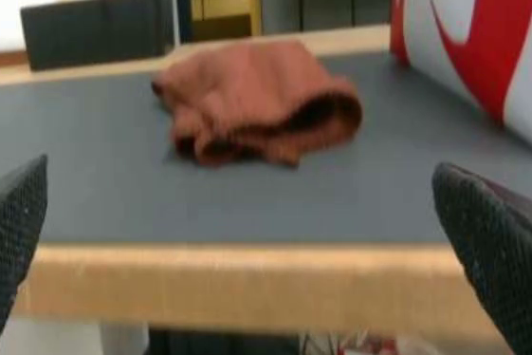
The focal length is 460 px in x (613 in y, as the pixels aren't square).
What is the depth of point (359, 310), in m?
0.172
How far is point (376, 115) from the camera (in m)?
0.316
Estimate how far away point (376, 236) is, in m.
0.180
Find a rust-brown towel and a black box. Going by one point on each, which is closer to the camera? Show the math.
Rust-brown towel: pixel (256, 99), depth ~ 27.7 cm
Black box: pixel (111, 28), depth ~ 71.8 cm
Depths: 27.7 < 71.8
Closer: rust-brown towel
